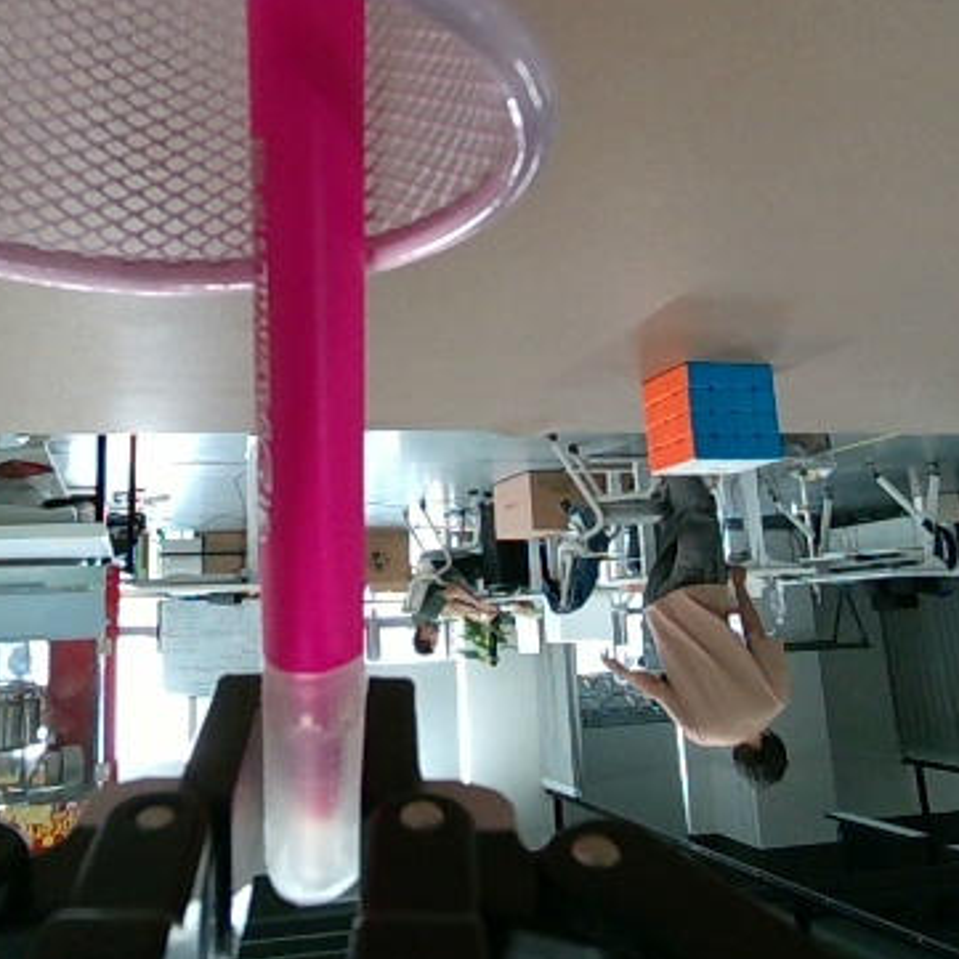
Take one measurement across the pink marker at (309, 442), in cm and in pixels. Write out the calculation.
Actual size: about 1.3 cm
Endpoints: (257, 443), (363, 442)
Size in the image = sqrt((363 - 257)^2 + (443 - 442)^2) = 106 px
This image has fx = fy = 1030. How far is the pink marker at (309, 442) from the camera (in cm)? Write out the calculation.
Depth = focal length * actual size / size in the image = 1030 * 1.3 / 106 = 12.6 cm
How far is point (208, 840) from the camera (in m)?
0.12
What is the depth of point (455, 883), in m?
0.10
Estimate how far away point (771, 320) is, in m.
0.53
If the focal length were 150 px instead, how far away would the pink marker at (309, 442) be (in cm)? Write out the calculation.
Depth = focal length * actual size / size in the image = 150 * 1.3 / 106 = 1.8 cm
